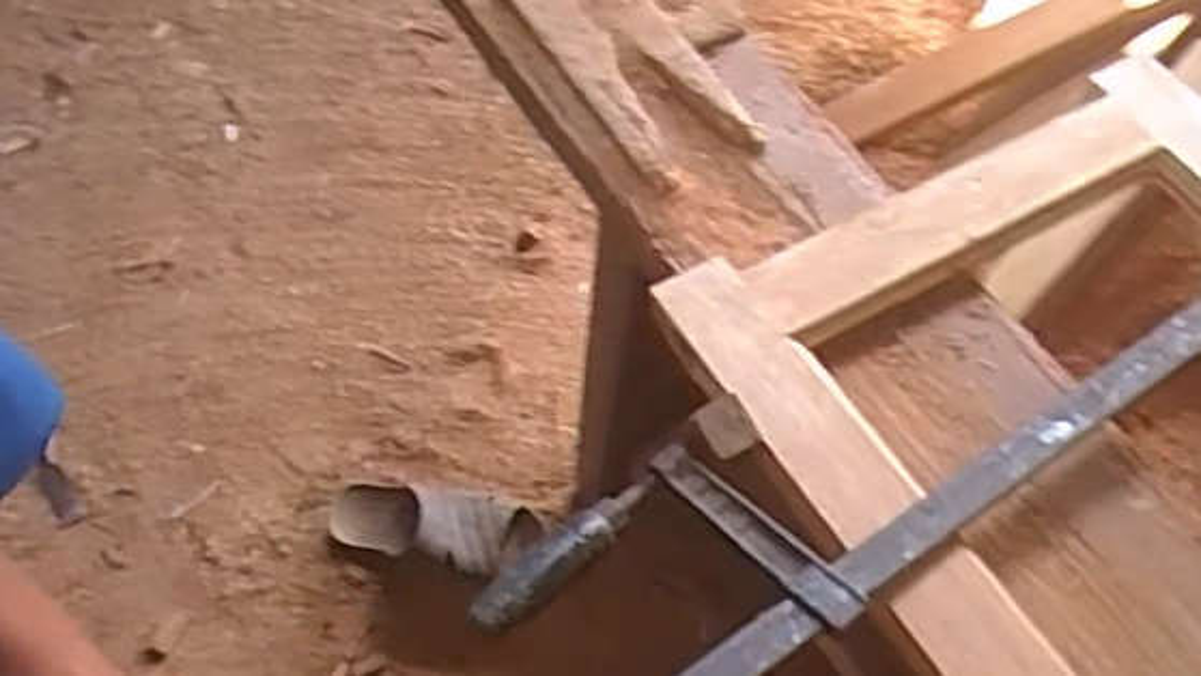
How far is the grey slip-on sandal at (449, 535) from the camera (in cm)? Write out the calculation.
Endpoints: (334, 500), (536, 540)
Real span ~ 24.6 cm
Span in the image = sqrt((536 - 334)**2 + (540 - 500)**2) = 206 px
Focal length ~ 1210 px
Distance = focal length * real span / span in the image = 1210 * 24.6 / 206 = 144.5 cm
